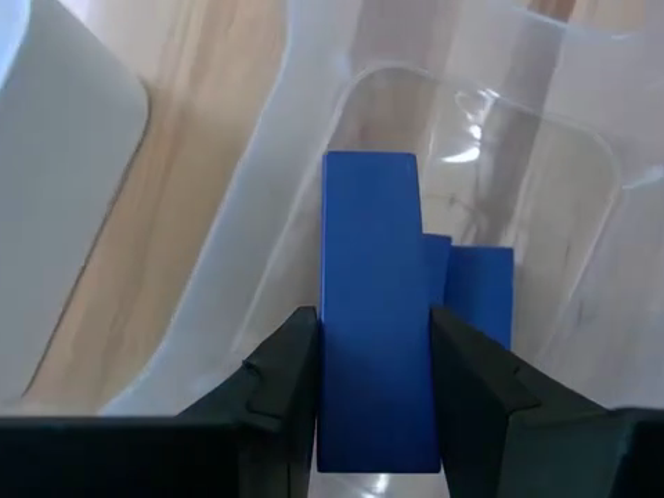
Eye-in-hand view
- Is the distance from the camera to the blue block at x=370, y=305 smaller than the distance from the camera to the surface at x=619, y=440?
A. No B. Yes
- A
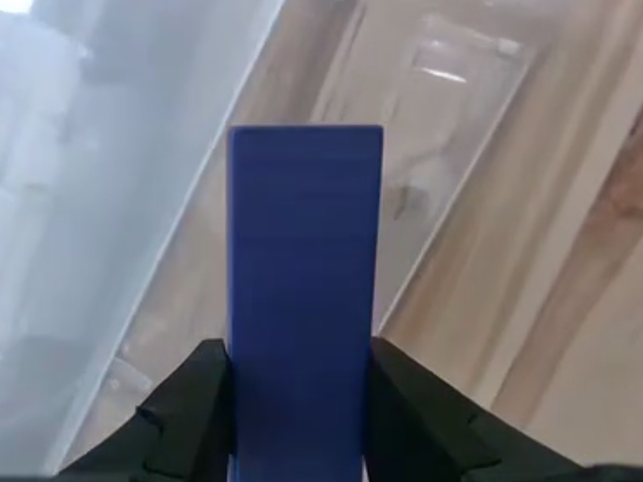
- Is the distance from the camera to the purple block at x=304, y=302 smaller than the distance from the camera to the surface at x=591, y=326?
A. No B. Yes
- B
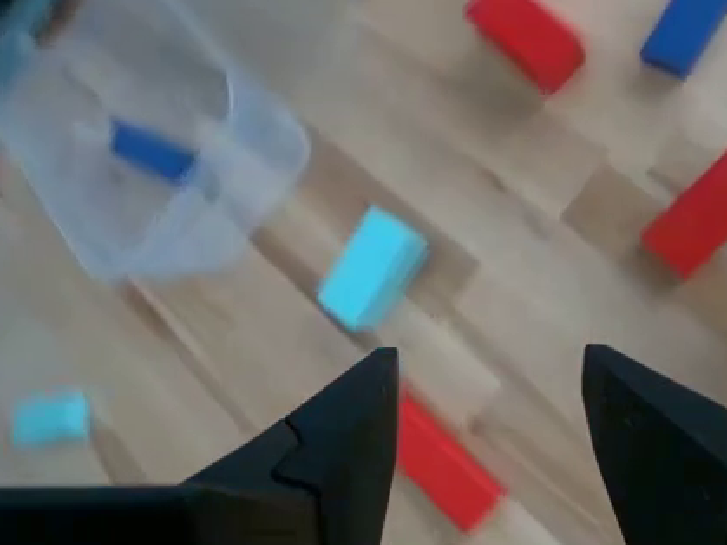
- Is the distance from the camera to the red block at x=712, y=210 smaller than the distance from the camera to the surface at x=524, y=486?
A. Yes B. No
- A
